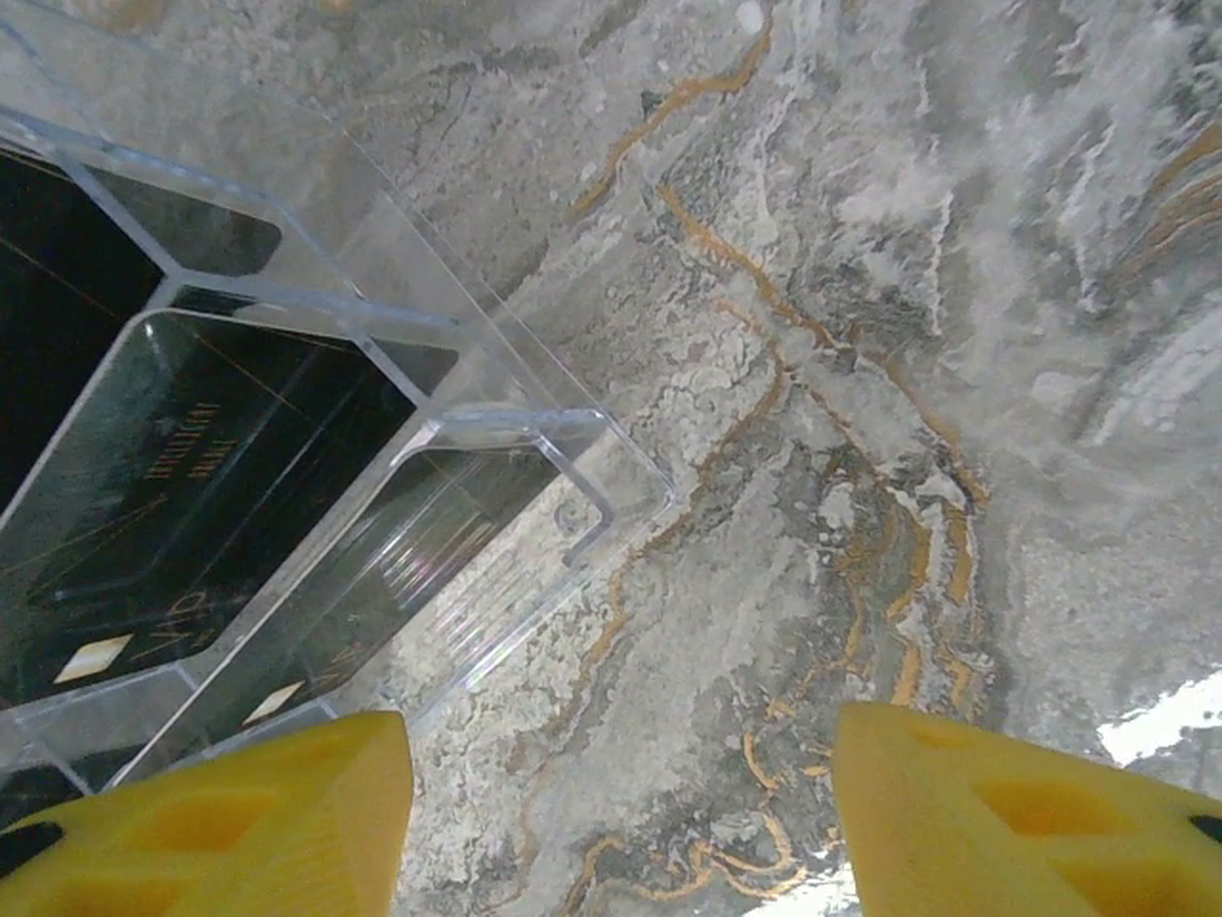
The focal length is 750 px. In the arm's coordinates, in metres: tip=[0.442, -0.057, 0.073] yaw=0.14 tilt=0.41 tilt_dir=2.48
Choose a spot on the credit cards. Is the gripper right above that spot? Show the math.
Credit cards: at (174, 497)
Where the gripper would land: (702, 595)
Offset right in the picture ≈ -0.064 m
Offset up in the picture ≈ 0.029 m
Picture right, in the arm's axes = (cos(yaw), sin(yaw)) = (cos(0.14), sin(0.14)) = (0.990, 0.140)
Picture up, in the arm's axes = (-sin(yaw), cos(yaw)) = (-0.140, 0.990)
Move = offset right * picture right + offset up * picture up = -0.064 * (0.990, 0.140) + 0.029 * (-0.140, 0.990) = (-0.067, 0.020) m
Goal = tip + move = (0.442, -0.057) + (-0.067, 0.020) = (0.375, -0.037) m
Length of the move = sqrt((-0.067)^2 + 0.020^2) = 0.070 m
Lined up (within 0.02 m)? 0.070 >= 0.02, so no
